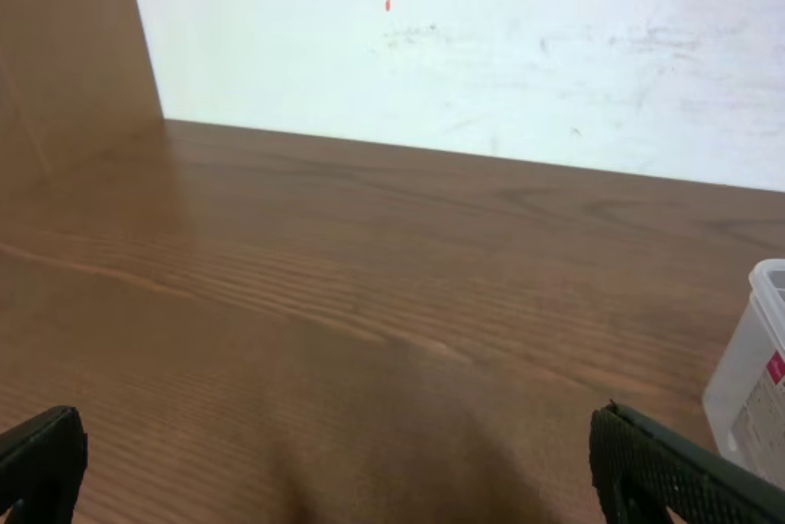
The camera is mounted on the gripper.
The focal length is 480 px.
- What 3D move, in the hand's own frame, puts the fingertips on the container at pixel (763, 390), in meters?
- Right 0.195 m; down 0.081 m; forward 0.103 m.
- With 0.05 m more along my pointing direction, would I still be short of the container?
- Yes.
